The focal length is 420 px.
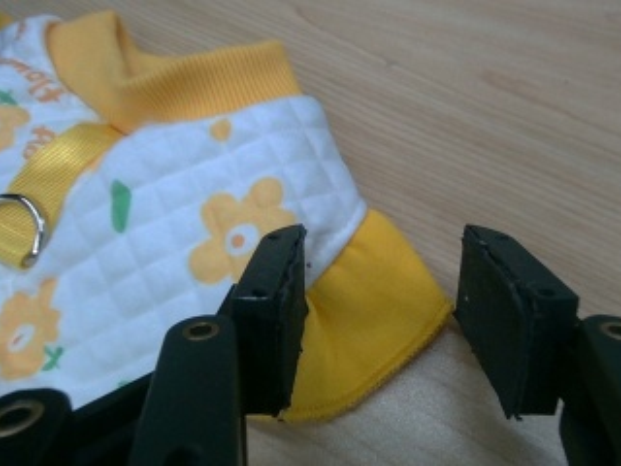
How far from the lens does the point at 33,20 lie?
17.8 centimetres

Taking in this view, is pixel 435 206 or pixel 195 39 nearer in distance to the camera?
pixel 435 206

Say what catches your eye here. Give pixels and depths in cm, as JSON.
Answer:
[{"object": "yellow strap", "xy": [12, 220], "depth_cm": 13.3}]

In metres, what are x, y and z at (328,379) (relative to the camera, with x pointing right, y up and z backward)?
(0.005, -0.037, -0.105)

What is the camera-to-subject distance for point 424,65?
161 millimetres

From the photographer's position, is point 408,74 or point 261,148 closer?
point 261,148

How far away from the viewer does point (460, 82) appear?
0.504 feet

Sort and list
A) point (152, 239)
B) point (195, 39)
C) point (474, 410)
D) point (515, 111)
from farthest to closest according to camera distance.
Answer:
point (195, 39)
point (515, 111)
point (152, 239)
point (474, 410)

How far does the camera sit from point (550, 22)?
0.163m

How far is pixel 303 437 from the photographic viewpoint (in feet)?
0.336

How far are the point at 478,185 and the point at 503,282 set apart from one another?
6.5cm

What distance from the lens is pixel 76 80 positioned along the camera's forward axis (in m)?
0.158

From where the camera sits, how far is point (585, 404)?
0.061m

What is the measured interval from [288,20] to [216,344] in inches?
6.60

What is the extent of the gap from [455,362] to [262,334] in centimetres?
5.9

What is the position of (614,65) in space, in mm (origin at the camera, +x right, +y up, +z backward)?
(113, 63, -147)

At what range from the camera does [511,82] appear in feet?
0.492

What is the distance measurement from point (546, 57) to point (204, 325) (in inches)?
6.28
